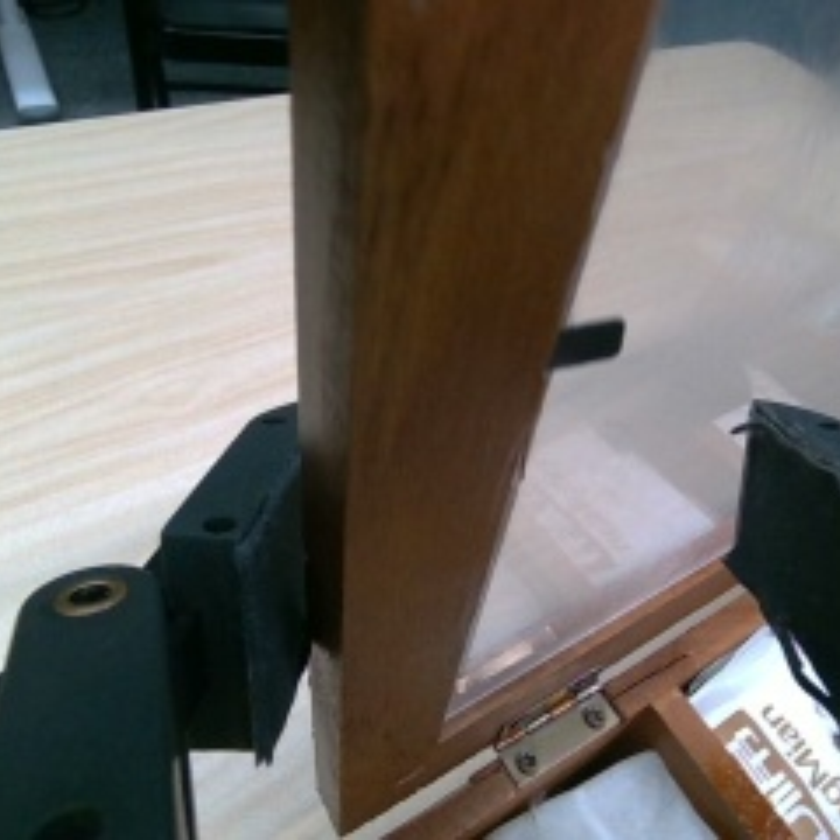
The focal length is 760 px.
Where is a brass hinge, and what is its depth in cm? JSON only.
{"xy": [575, 715], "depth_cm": 14.1}
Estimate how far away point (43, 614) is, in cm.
6.3
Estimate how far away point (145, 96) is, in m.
0.937
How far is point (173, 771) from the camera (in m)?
0.050
